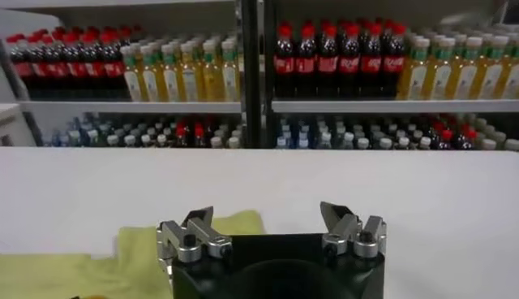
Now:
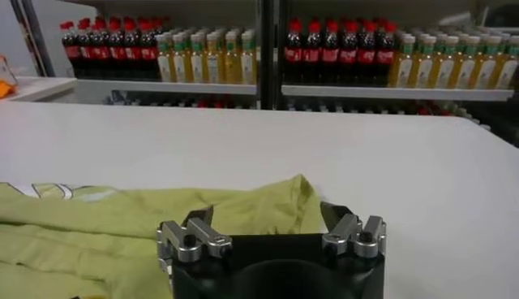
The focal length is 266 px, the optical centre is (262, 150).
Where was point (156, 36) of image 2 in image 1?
[121, 49]
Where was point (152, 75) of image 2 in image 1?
[119, 95]
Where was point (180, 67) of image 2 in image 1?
[151, 83]
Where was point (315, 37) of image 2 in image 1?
[310, 44]
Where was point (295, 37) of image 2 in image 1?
[286, 44]
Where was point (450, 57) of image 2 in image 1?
[472, 62]
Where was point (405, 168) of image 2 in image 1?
[478, 271]
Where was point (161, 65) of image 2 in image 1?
[129, 82]
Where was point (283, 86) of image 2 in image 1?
[273, 102]
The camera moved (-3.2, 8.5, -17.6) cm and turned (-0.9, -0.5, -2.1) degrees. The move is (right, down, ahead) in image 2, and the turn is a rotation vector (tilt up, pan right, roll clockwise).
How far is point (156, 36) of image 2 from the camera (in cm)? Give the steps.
Match in image 1: (121, 49)
Lens distortion: small
With the camera's turn undone = (121, 49) rotated by (0.9, 0.5, 2.1) degrees = (127, 40)
Shift in x = 127 - 156 = -29 px
Pixels from centre = 127 - 262 = -135 px
Depth = (focal length * move right - pixels from centre * move ahead) / shift = (266 * (-3.2) - (-135) * (-17.6)) / (-29) = (-851.2 - 2376) / (-29) = -3227.2 / (-29) = 111.3 cm
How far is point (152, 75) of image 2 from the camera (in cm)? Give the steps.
Match in image 1: (119, 95)
Lens distortion: small
With the camera's turn undone = (119, 95) rotated by (0.9, 0.5, 2.1) degrees = (124, 86)
Shift in x = 124 - 152 = -28 px
Pixels from centre = 124 - 262 = -138 px
Depth = (focal length * move right - pixels from centre * move ahead) / shift = (266 * (-3.2) - (-138) * (-17.6)) / (-28) = (-851.2 - 2428.8) / (-28) = -3280 / (-28) = 117.1 cm
